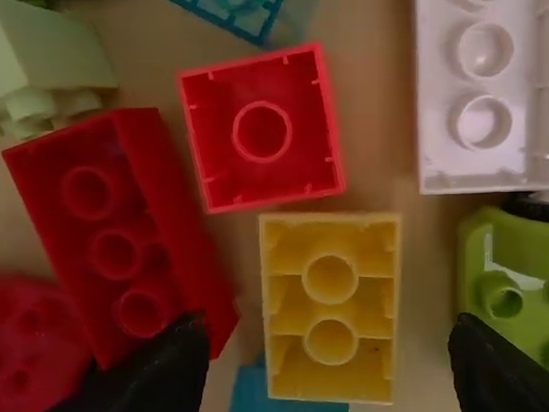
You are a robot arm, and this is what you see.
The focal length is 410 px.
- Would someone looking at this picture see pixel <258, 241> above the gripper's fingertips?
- yes
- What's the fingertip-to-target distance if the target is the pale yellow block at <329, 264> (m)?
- 0.016 m
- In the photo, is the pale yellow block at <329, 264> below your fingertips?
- no
